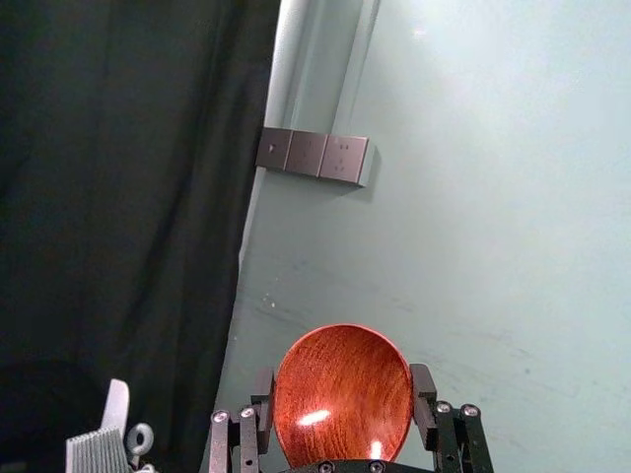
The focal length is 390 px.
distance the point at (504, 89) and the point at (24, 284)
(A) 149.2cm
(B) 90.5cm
(B)
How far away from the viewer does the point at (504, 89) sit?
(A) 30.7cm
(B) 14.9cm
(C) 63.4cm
(C)
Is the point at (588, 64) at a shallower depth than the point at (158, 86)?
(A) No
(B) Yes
(B)
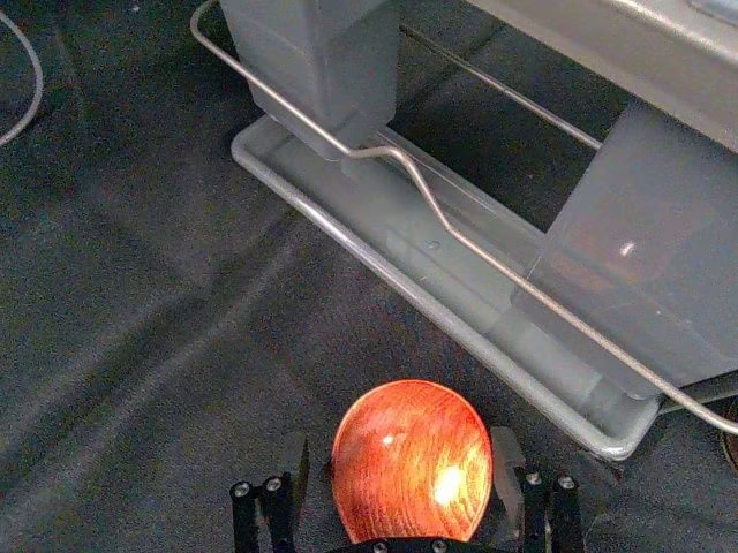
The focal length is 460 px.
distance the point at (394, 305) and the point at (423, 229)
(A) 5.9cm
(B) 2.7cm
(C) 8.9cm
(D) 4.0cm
(D)
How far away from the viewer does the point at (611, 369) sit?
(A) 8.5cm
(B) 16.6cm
(B)
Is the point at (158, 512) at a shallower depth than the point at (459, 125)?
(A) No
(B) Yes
(B)
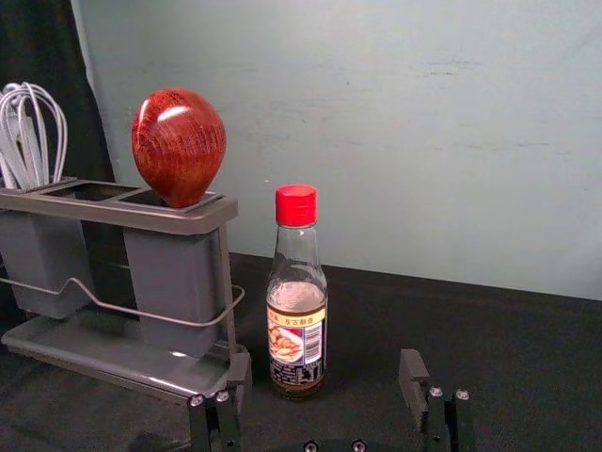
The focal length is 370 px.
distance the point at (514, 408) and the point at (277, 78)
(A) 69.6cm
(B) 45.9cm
(A)
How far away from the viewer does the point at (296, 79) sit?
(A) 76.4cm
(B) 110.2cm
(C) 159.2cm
(A)
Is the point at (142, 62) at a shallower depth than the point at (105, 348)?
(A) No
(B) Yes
(A)
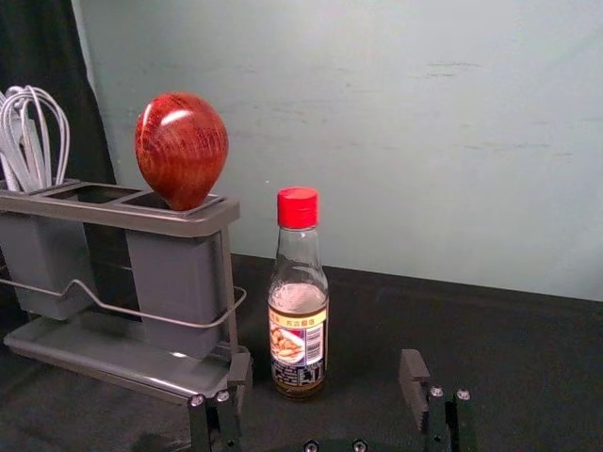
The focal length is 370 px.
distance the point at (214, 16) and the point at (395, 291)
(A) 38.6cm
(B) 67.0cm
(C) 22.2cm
(B)
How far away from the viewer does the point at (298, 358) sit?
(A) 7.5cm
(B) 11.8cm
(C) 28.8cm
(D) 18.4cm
(C)
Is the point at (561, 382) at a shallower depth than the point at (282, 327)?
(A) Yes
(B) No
(B)
